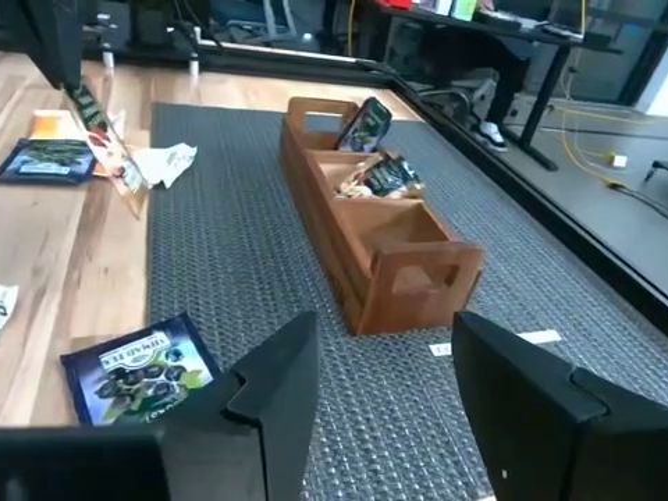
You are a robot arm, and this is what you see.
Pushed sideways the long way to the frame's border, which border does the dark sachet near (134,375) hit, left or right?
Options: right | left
right

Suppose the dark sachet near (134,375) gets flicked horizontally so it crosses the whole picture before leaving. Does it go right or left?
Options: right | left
right

